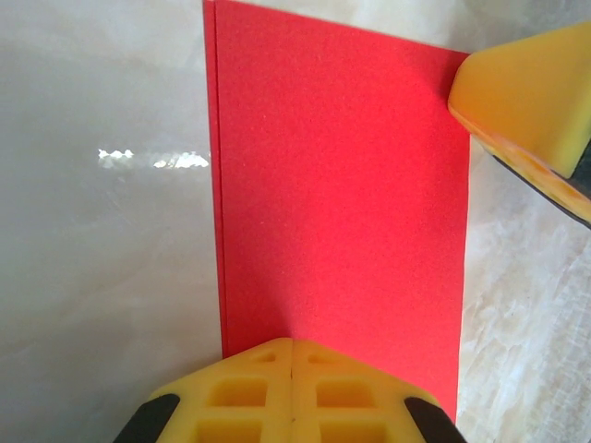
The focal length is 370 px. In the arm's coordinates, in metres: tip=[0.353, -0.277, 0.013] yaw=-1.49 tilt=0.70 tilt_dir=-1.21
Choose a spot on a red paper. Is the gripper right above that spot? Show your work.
Red paper: at (339, 148)
Spot straight below the gripper: (289, 354)
Error right in the image ≈ 0.015 m
Error up in the image ≈ 0.053 m
Image right, in the arm's axes = (cos(yaw), sin(yaw)) = (cos(-1.49), sin(-1.49)) = (0.081, -0.997)
Image up, in the arm's axes = (-sin(yaw), cos(yaw)) = (0.997, 0.081)
Move = error right × image right + error up × image up = 0.015 × (0.081, -0.997) + 0.053 × (0.997, 0.081) = (0.054, -0.011) m
Goal = tip + move = (0.353, -0.277) + (0.054, -0.011) = (0.407, -0.288) m
Length of the move = √(0.054² + (-0.011)²) = 0.055 m
Lined up (within 0.02 m)? 0.055 ≥ 0.02, so no
